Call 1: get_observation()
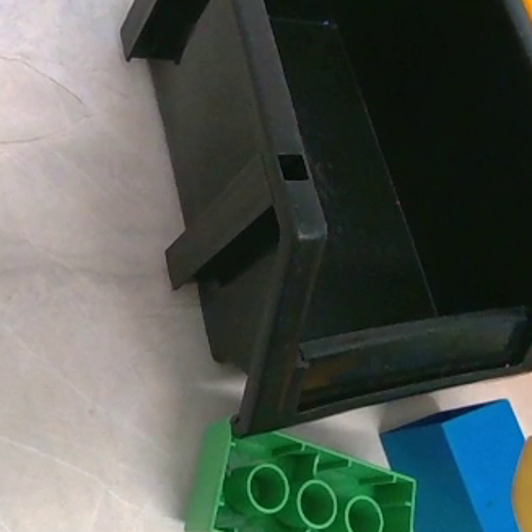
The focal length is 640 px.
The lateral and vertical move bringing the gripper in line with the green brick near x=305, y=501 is 34 millimetres right and 83 millimetres down.
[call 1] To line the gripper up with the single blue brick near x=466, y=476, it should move 84 millimetres right and 80 millimetres down.
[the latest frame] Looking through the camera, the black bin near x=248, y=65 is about 160 millimetres away.
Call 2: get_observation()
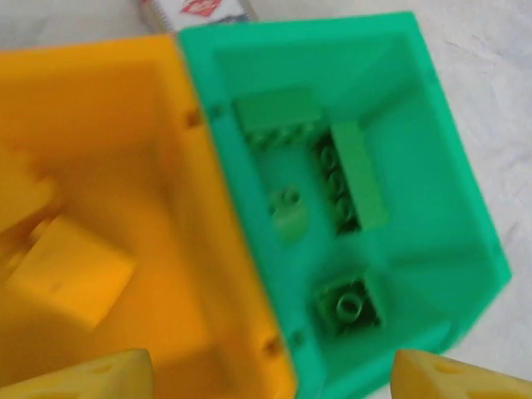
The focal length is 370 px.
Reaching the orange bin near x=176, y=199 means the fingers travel 45 millimetres left, 6 millimetres up and 99 millimetres forward.
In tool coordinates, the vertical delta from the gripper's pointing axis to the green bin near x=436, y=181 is 11 millimetres up.
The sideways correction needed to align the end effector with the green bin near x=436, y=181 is 85 millimetres right.
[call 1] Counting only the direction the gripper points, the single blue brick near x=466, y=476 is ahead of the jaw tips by 73 millimetres.
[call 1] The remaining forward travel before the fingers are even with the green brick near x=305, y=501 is 66 millimetres.
